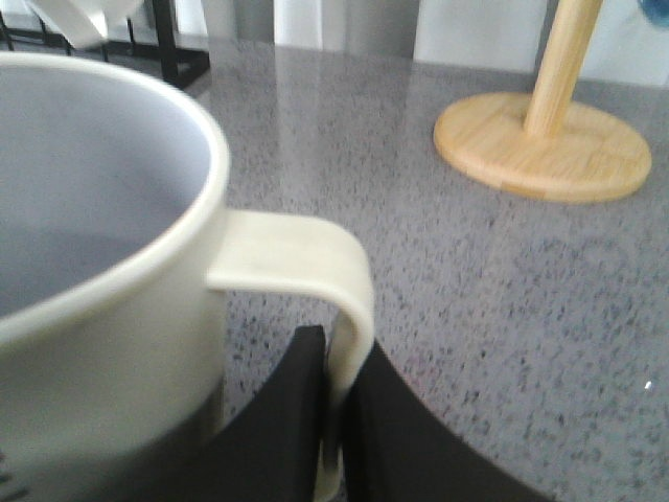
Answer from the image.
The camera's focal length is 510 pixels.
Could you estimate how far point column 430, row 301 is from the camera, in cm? 21.8 centimeters
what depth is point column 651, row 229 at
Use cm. 26.5 centimeters
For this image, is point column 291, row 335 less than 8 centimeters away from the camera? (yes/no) no
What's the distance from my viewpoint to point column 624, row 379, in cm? 18.9 centimeters
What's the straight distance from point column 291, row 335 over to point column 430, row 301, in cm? 12.2 centimeters
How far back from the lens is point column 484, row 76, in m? 0.431 meters
